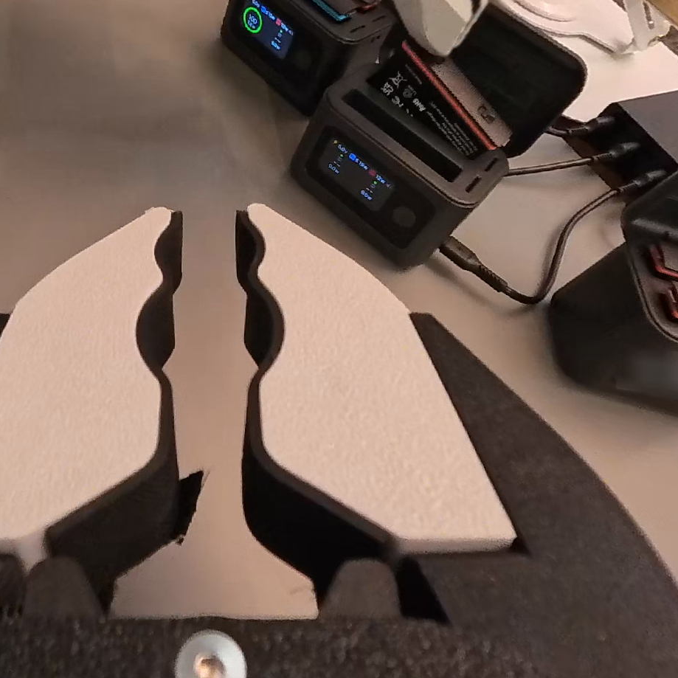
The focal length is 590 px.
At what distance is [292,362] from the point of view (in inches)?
3.44

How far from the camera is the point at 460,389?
0.09 meters

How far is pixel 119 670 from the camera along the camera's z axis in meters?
0.05

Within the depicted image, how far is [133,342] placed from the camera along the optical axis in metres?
0.09

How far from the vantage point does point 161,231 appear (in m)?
0.11

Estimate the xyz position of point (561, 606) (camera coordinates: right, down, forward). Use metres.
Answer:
(0.019, 0.025, 0.068)

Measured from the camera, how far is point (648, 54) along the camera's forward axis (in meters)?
0.46

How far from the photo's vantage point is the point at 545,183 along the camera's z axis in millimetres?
345

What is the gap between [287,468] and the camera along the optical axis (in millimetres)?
74

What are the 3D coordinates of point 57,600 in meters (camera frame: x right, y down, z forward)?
(-0.028, 0.025, 0.057)

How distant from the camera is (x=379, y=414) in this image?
3.26 inches
